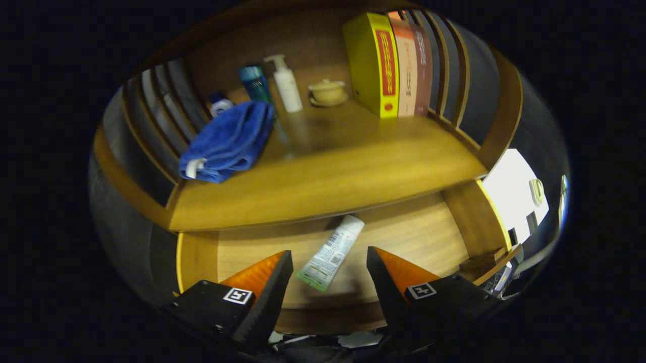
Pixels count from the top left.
From the viewpoint of this photo, the tube located at (330, 252) is 23.9 cm away.
The direct distance between the small cup located at (327, 92) and the wooden tabletop located at (323, 176) works out to 26.7 cm.
Looking at the small cup located at (327, 92) and pixel (299, 201), the one further back is the small cup located at (327, 92).
The wooden tabletop located at (323, 176) has a depth from the camera of 21.9 cm.
The real-world distance between the folded blue towel located at (227, 141) and the tube located at (330, 252) is approximately 27.0 cm.
